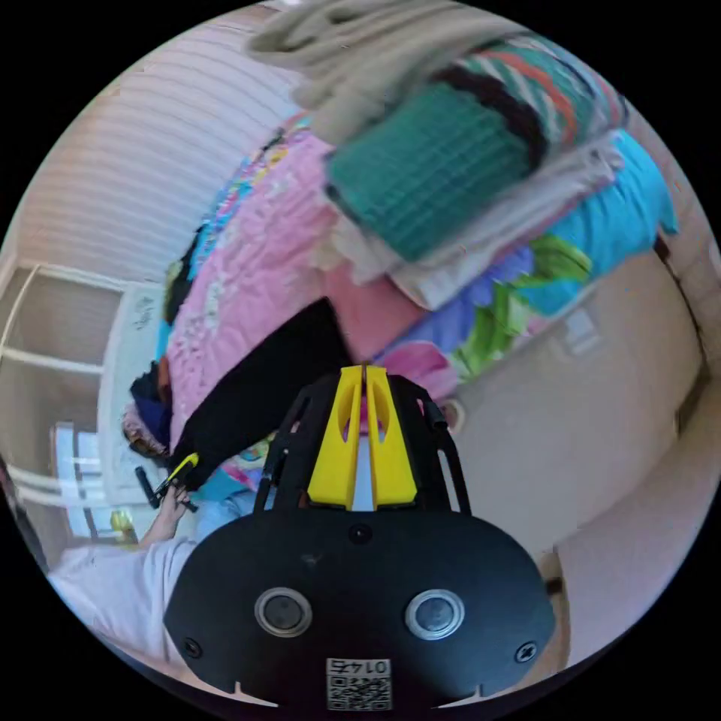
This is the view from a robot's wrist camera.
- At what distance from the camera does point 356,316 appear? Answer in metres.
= 0.221
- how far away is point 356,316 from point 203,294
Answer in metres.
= 0.678
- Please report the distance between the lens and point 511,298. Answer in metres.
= 0.159
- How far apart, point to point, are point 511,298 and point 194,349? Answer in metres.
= 0.806
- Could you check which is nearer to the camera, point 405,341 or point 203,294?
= point 405,341
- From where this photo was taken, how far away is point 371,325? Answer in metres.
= 0.212
